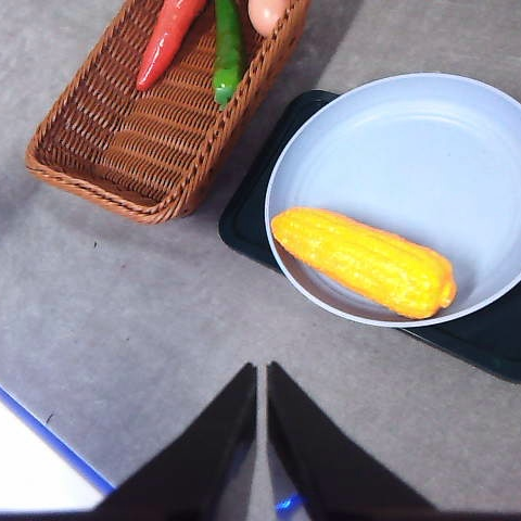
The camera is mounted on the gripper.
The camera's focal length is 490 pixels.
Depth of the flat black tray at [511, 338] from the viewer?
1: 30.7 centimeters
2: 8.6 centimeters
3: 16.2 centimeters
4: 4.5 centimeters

1

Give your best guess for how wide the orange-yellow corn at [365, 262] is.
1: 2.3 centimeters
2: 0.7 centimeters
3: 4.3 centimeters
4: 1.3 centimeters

3

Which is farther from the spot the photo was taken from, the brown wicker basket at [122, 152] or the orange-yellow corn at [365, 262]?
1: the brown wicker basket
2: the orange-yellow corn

1

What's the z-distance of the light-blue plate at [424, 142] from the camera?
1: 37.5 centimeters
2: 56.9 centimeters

1

